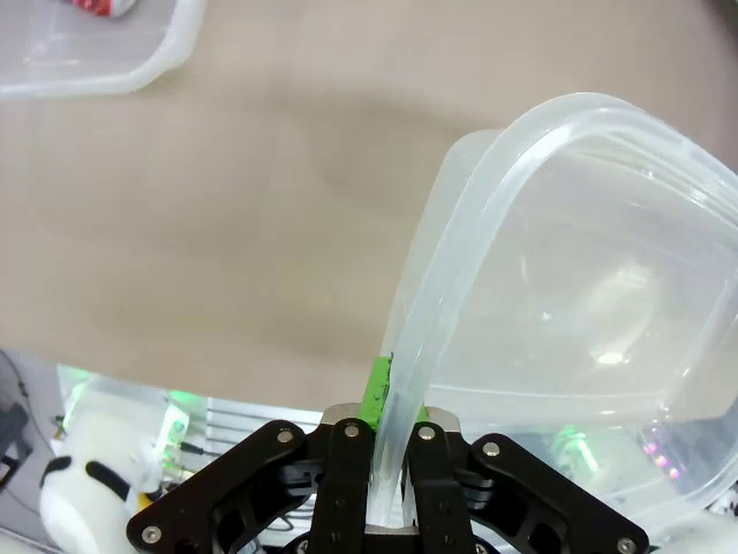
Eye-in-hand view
> Depth-wise, the spot at 294,114 or the spot at 173,329: which comes first?
spot at 294,114
> How far is the spot at 426,174 located from the spot at 294,114 (mm)? Just the number.
112
> How far from the camera would you say the spot at 134,267 is (mm)? Just the number.
316
> How far would I have to move to get from the spot at 125,193 to the spot at 134,267 in a straight line (mm)? Just the number.
64
> What's the straight distance from the spot at 173,329 over to the spot at 40,179 (mm)? Just the number.
183
> what is distance of the spot at 125,193 to the camera
Answer in mm. Just the number.
291
